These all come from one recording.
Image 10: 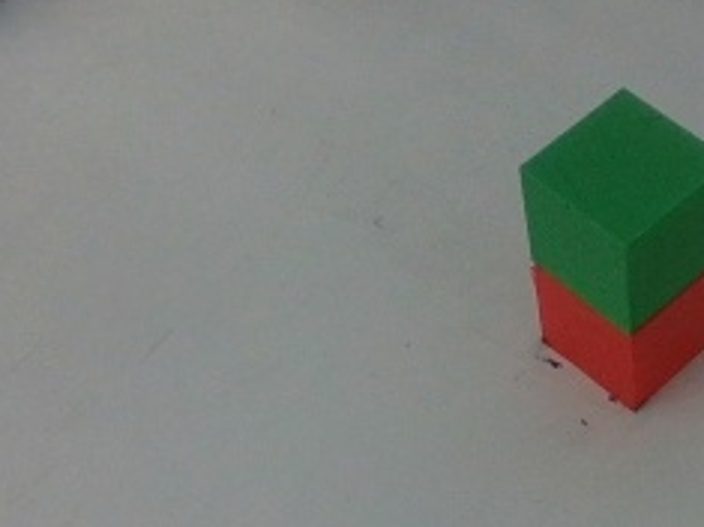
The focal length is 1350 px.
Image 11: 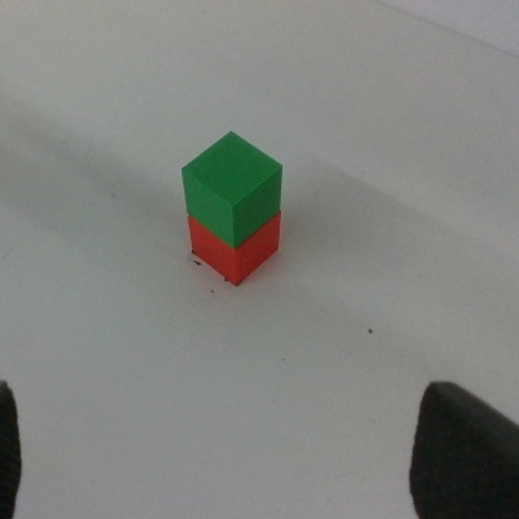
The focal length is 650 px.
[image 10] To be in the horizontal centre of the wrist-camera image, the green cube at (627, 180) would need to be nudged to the left.
